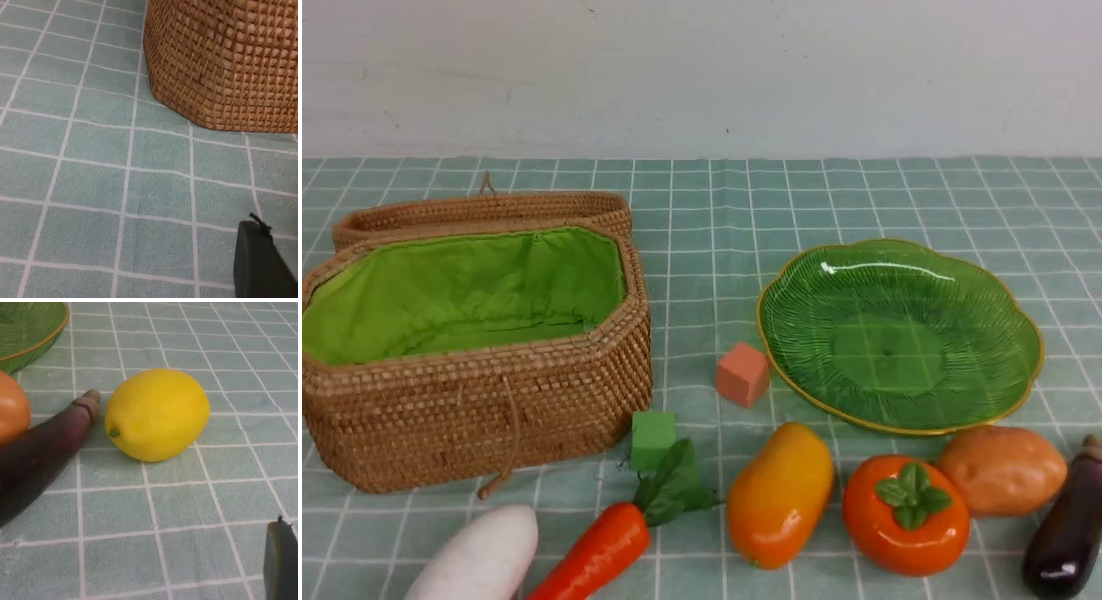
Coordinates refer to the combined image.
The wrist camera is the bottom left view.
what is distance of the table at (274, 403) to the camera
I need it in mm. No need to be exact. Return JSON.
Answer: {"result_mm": 370}
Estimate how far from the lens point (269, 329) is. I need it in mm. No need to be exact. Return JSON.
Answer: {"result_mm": 493}
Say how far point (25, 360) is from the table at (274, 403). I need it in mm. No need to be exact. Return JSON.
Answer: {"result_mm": 237}
